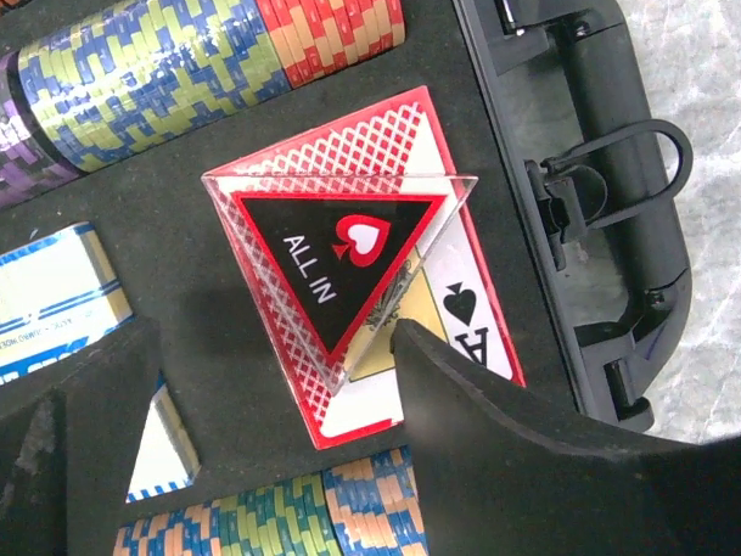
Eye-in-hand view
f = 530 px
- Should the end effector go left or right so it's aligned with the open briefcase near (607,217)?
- right
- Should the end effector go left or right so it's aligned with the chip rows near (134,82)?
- left
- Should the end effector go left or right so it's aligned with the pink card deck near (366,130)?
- right
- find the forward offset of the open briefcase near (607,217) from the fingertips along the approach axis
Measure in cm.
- 4.0 centimeters
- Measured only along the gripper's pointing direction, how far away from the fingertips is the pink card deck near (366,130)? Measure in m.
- 0.036 meters
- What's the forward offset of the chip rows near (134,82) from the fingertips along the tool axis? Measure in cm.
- 4.1 centimeters
